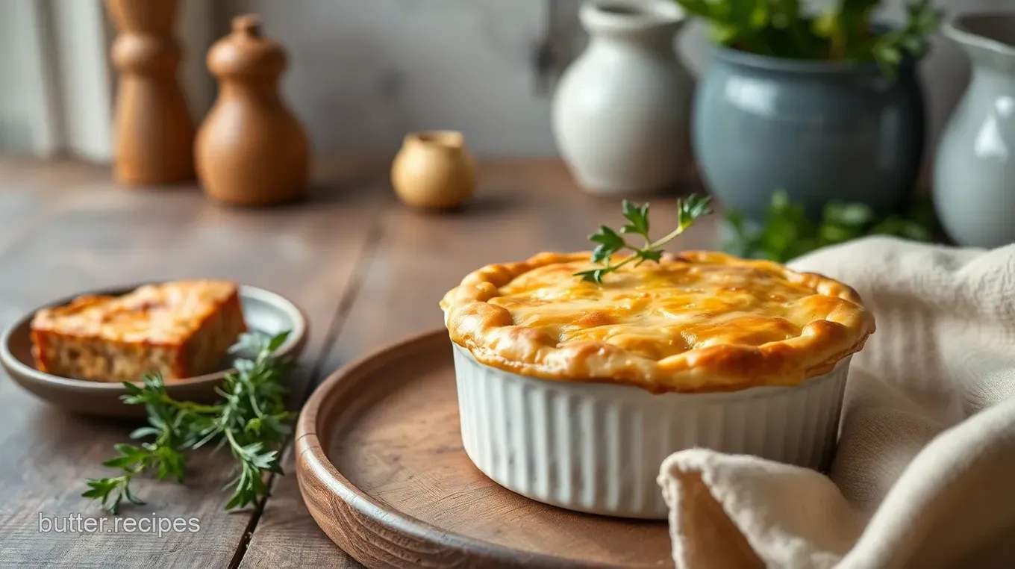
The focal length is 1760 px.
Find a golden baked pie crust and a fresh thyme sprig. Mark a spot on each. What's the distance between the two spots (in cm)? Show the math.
Golden baked pie crust: at (657, 321), depth ≈ 62.7 cm
Fresh thyme sprig: at (205, 426), depth ≈ 68.4 cm
Gap across the image ≈ 17.6 cm
Depth gap = 68.4 - 62.7 = 5.7 cm
Total distance = √(gap across the image² + depth gap²) = √(17.6² + 5.7²) = 18.5 cm
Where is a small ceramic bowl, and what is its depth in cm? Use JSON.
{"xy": [629, 431], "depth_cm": 60.2}
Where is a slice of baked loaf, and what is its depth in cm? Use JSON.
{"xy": [139, 331], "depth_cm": 72.7}
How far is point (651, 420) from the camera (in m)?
0.598
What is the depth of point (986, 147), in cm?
83.5
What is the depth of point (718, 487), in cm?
54.9
